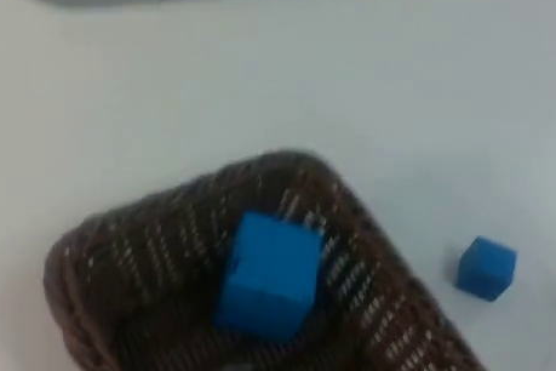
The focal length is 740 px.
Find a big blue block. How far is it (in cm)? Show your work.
Position in the image: (268, 296)
Edges: (257, 334), (286, 222)
Apparent size = √((286 - 257)² + (334 - 222)²) = 116 px
True size ≈ 6.9 cm
Depth = focal length × true size / apparent size = 740 × 6.9 / 116 = 44.0 cm
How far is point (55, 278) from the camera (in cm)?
37.8
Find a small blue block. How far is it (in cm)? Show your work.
Position in the image: (486, 268)
Edges: (460, 258), (511, 280)
Apparent size = √((511 - 460)² + (280 - 258)²) = 56 px
True size ≈ 3.7 cm
Depth = focal length × true size / apparent size = 740 × 3.7 / 56 = 48.9 cm
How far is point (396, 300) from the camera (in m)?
0.436
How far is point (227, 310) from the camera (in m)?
0.428
